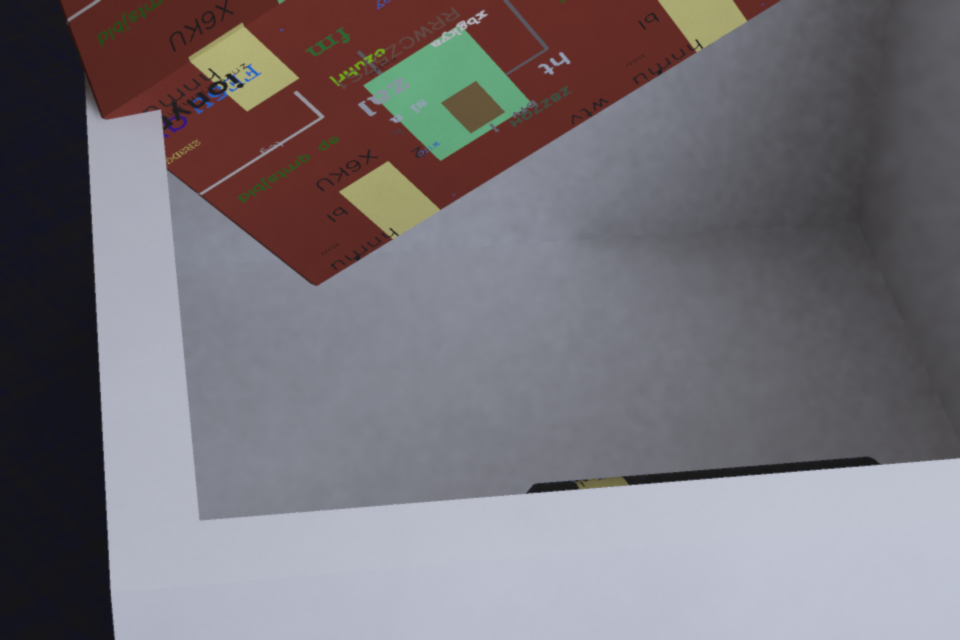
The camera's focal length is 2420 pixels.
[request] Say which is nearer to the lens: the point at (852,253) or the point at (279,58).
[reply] The point at (279,58)
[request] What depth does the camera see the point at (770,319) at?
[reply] 30.1 in
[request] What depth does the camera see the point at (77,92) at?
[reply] 33.9 in
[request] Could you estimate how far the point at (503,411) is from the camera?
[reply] 28.6 in
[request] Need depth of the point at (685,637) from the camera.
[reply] 15.1 in
